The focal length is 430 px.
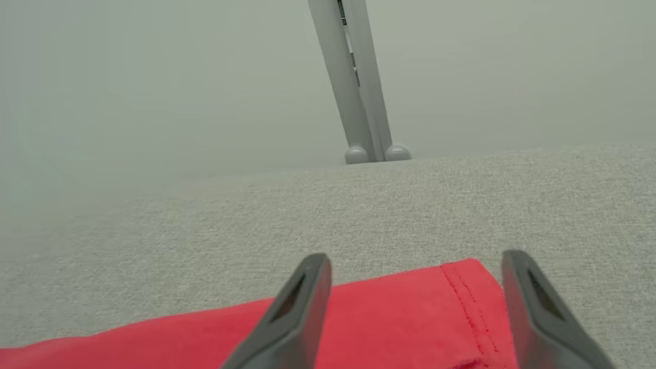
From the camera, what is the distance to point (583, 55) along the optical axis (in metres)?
0.539

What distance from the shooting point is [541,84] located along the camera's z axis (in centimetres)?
57.4

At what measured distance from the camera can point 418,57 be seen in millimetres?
611

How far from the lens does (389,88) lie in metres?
0.647

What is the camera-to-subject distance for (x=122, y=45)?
2.456 feet

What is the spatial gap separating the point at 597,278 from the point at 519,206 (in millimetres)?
79

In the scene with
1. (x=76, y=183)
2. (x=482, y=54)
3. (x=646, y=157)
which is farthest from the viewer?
(x=76, y=183)

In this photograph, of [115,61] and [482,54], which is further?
[115,61]

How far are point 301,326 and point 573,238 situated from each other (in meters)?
0.205

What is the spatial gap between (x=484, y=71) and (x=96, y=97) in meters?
0.645

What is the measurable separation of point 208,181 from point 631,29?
1.765ft

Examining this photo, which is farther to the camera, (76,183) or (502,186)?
(76,183)

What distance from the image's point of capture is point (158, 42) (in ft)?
2.385

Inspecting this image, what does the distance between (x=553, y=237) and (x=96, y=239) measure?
347 mm

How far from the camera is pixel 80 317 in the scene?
28.6 cm

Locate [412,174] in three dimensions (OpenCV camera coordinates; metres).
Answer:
(0.071, -0.009, 0.358)

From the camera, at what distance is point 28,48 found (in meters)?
0.797

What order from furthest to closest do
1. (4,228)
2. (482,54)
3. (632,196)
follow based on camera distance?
(482,54), (4,228), (632,196)

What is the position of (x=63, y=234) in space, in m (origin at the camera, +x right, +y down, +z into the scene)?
(-0.224, 0.045, 0.403)

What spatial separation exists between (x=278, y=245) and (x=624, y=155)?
0.268 meters

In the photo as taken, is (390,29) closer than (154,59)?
Yes

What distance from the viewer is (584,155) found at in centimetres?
31.9

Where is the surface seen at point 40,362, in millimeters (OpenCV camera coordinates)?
(-124, 78, 198)
